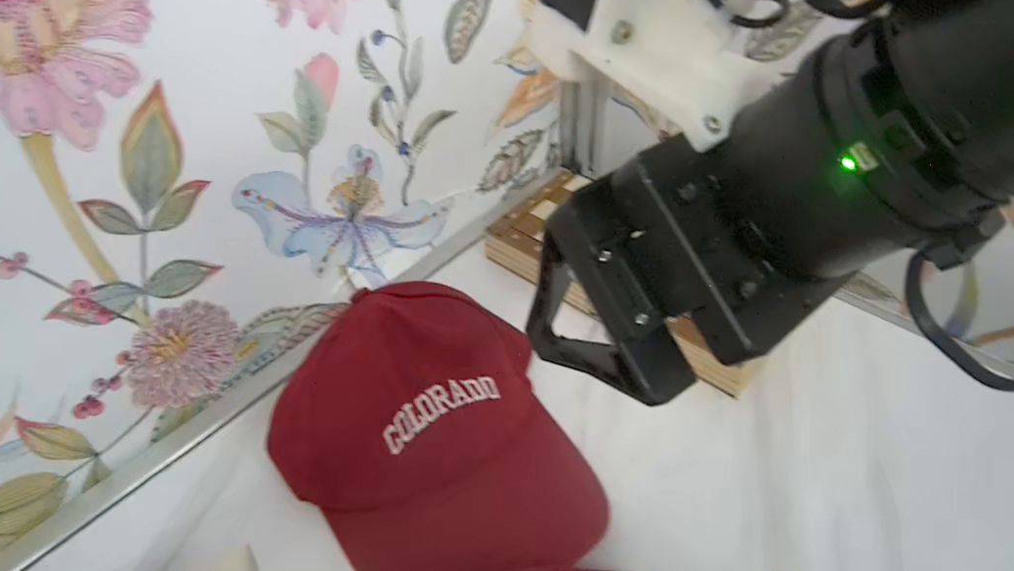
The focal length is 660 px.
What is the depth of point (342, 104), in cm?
54.0
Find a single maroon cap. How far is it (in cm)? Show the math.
Pixel: (430, 424)
Edges: (316, 507), (535, 394)
Apparent span = √((535 − 316)² + (507 − 394)²) = 246 px
Real span ≈ 16.0 cm
Distance from the camera = focal length × real span / apparent span = 660 × 16.0 / 246 = 42.9 cm
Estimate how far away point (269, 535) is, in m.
0.425
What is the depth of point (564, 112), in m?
0.732
